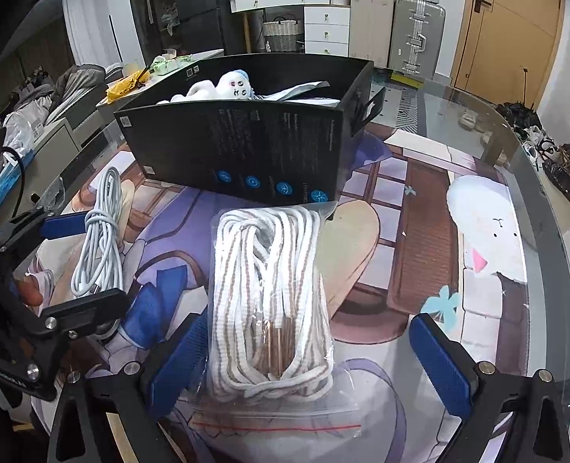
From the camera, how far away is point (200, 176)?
16.6 centimetres

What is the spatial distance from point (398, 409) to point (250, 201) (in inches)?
6.05

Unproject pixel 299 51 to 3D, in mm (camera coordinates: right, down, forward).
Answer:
(75, -1499, 1620)

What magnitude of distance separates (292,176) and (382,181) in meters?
0.076

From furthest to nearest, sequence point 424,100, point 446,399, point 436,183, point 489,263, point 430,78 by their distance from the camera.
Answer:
1. point 430,78
2. point 424,100
3. point 436,183
4. point 489,263
5. point 446,399

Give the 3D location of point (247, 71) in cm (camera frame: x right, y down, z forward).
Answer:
(-4.1, -15.7, 19.9)

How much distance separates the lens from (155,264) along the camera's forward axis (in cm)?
14.3

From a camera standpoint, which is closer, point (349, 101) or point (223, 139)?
point (349, 101)

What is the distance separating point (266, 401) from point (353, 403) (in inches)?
1.57

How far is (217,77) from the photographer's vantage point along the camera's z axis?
212 millimetres

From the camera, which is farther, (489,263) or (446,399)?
(489,263)

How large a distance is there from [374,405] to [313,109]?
0.449 feet

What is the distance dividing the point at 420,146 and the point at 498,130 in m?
0.253

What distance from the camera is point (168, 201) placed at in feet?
0.579

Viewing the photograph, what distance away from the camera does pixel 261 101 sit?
0.338 feet

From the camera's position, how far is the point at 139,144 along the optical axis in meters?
0.161

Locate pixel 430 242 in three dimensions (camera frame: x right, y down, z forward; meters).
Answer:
(0.092, 0.006, 0.135)

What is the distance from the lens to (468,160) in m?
0.186

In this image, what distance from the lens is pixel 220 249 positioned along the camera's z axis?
0.116 m

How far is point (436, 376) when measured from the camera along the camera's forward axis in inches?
2.67

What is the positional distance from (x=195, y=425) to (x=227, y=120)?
0.156m

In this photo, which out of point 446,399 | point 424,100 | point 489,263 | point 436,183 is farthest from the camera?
point 424,100

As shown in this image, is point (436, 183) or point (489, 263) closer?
point (489, 263)
